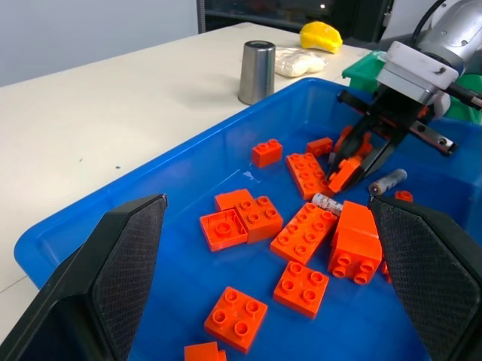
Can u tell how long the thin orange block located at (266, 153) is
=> 3.5 centimetres
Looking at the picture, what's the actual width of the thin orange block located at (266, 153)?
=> 2.4 centimetres
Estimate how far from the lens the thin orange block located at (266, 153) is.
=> 30.9 centimetres
